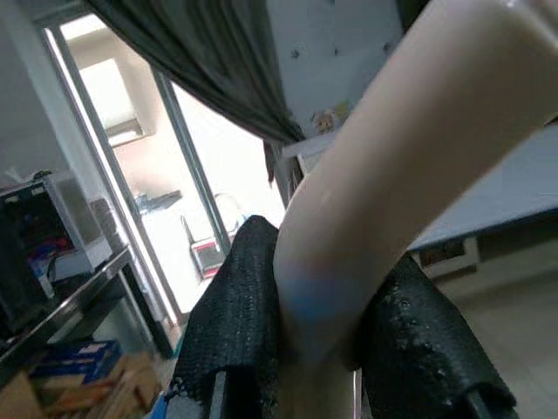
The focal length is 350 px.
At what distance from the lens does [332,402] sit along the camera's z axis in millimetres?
75

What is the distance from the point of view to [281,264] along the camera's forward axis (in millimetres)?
66

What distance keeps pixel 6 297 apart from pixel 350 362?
3.783 feet

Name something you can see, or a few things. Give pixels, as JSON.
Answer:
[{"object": "beige handle", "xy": [392, 156]}]

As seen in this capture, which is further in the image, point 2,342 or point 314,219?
point 2,342

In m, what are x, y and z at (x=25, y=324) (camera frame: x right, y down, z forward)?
(-0.706, 0.333, 0.976)

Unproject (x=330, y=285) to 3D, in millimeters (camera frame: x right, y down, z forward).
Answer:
(9, 14, 62)

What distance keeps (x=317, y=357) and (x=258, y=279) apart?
2.1 centimetres

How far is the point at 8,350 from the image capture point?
0.901m

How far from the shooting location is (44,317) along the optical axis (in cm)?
103.0

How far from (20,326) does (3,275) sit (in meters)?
0.146

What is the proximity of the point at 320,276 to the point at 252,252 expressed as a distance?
0.016m

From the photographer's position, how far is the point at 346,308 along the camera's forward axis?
0.064m

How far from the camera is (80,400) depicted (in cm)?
92.5

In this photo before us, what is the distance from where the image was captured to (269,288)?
0.063m

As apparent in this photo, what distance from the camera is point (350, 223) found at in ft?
0.190

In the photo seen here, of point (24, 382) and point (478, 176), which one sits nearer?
point (478, 176)
